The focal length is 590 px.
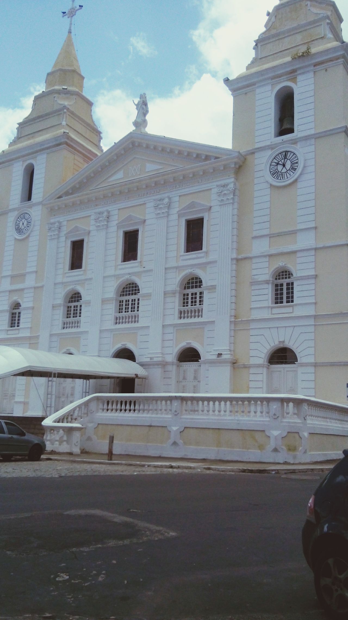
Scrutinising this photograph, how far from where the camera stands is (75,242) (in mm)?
32062

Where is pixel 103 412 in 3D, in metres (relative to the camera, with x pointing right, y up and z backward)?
(-2.35, -3.42, -19.88)

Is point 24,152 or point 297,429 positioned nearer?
point 297,429

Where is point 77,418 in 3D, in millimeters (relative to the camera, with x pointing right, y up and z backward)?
(-3259, -3625, -20000)

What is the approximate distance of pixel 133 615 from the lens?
420 centimetres

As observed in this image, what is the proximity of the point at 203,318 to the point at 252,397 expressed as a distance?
9548mm

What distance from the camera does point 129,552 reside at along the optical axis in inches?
225

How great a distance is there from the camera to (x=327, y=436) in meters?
17.8

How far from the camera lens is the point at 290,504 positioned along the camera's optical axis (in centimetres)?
880

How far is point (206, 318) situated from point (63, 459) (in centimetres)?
1061

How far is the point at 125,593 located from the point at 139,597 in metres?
0.13

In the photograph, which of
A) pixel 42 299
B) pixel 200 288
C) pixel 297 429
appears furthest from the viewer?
pixel 42 299

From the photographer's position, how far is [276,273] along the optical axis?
25.2m

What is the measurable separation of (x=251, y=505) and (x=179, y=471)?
6.02 metres

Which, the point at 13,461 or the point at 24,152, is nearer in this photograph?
the point at 13,461

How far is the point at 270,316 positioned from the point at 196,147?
9004 mm

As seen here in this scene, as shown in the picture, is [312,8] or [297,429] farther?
[312,8]

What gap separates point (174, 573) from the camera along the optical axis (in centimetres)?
509

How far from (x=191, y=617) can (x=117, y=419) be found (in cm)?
1532

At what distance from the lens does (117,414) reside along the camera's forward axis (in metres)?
19.4

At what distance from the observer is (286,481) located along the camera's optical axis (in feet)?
40.2

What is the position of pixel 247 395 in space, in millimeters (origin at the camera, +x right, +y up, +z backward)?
(2077, -2431, -16859)

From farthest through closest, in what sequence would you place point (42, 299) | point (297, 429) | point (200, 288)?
point (42, 299) > point (200, 288) > point (297, 429)
